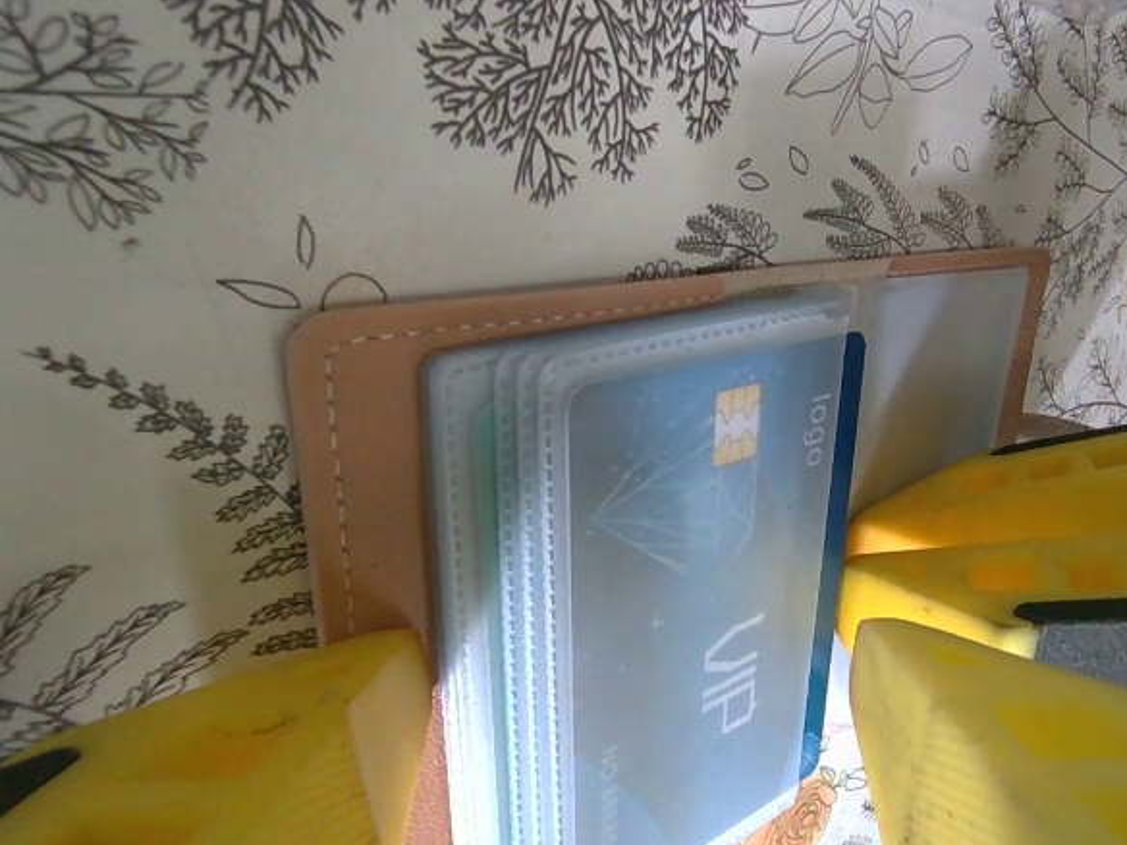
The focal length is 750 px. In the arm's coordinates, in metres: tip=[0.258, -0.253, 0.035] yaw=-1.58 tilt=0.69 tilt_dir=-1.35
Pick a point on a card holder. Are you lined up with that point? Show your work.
Card holder: pixel (356, 463)
Going straight down, the gripper lands at: (596, 629)
Error right in the image ≈ -0.026 m
Error up in the image ≈ 0.028 m
Image right, in the arm's axes = (cos(yaw), sin(yaw)) = (cos(-1.58), sin(-1.58)) = (-0.009, -1.000)
Image up, in the arm's axes = (-sin(yaw), cos(yaw)) = (1.000, -0.009)
Move = error right × image right + error up × image up = -0.026 × (-0.009, -1.000) + 0.028 × (1.000, -0.009) = (0.028, 0.026) m
New position = tip + move = (0.258, -0.253) + (0.028, 0.026) = (0.286, -0.227) m
Distance to move = √(0.028² + 0.026²) = 0.038 m
Lined up (within 0.02 m)? 0.038 ≥ 0.02, so no
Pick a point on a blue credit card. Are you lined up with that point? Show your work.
Blue credit card: pixel (697, 579)
Going straight down, the gripper lands at: (596, 629)
Error right in the image ≈ 0.017 m
Error up in the image ≈ 0.001 m
Image right, in the arm's axes = (cos(yaw), sin(yaw)) = (cos(-1.58), sin(-1.58)) = (-0.009, -1.000)
Image up, in the arm's axes = (-sin(yaw), cos(yaw)) = (1.000, -0.009)
Move = error right × image right + error up × image up = 0.017 × (-0.009, -1.000) + 0.001 × (1.000, -0.009) = (0.001, -0.017) m
New position = tip + move = (0.258, -0.253) + (0.001, -0.017) = (0.259, -0.270) m
Distance to move = √(0.001² + (-0.017)²) = 0.017 m
Lined up (within 0.02 m)? 0.017 < 0.02, so yes
